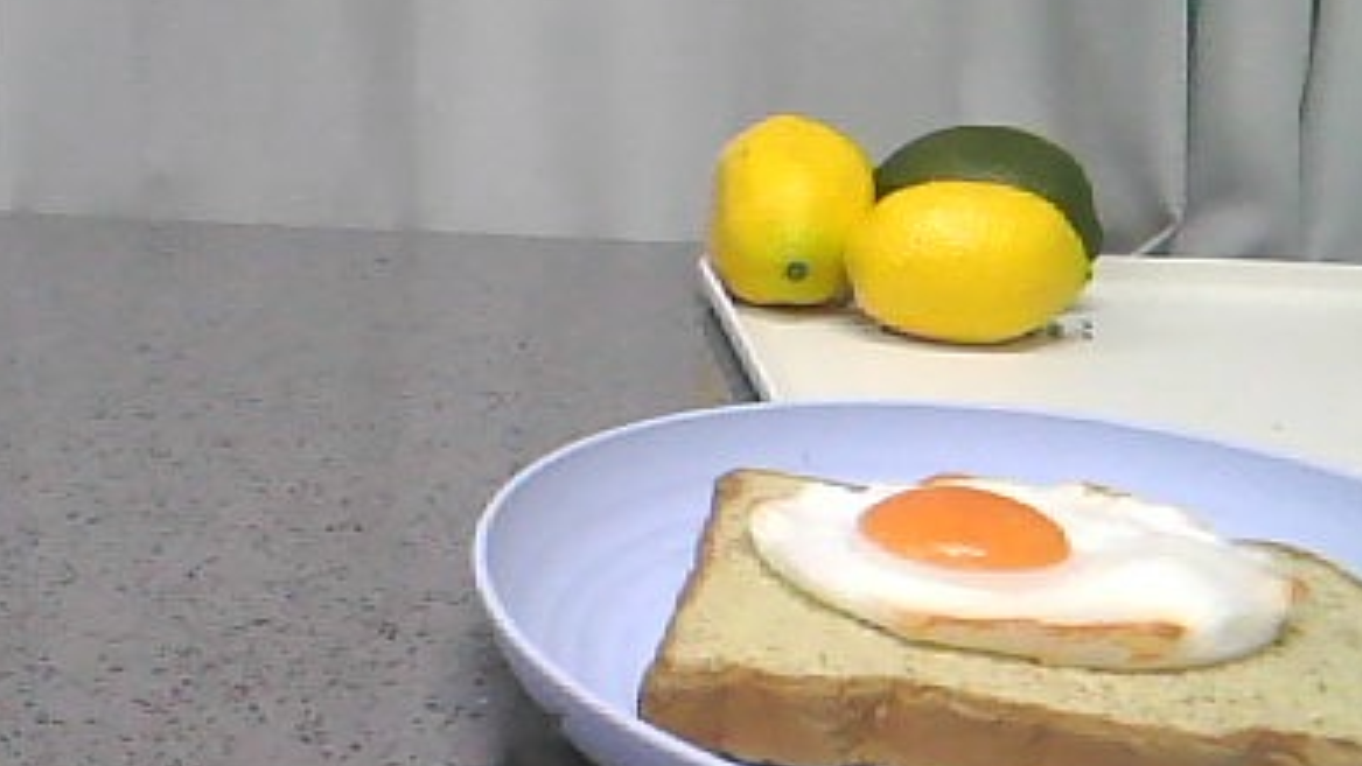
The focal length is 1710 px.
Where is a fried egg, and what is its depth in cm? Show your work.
Position in the image: (1041, 589)
Opposite edges: (758, 550), (1293, 591)
Size in the image = √((1293 - 758)² + (591 - 550)²) = 537 px
Real size ≈ 9.8 cm
Depth = focal length × real size / size in the image = 1710 × 9.8 / 537 = 31.2 cm
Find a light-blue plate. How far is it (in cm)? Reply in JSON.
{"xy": [593, 592], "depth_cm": 36.8}
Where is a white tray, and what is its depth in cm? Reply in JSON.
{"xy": [1328, 369], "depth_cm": 60.0}
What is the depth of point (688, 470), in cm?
41.0
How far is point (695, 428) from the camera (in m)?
0.417
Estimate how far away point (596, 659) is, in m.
0.346
